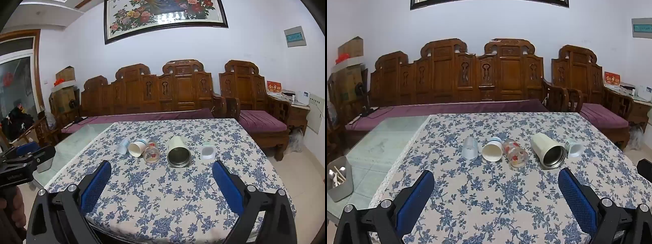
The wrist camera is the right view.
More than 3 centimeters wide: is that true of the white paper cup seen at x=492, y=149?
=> Yep.
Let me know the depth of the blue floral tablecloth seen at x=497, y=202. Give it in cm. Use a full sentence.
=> The blue floral tablecloth seen at x=497, y=202 has a depth from the camera of 37.6 centimeters.
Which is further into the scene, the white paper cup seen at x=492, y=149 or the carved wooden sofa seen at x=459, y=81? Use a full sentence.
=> Of the two, the white paper cup seen at x=492, y=149 and the carved wooden sofa seen at x=459, y=81, the farther is the carved wooden sofa.
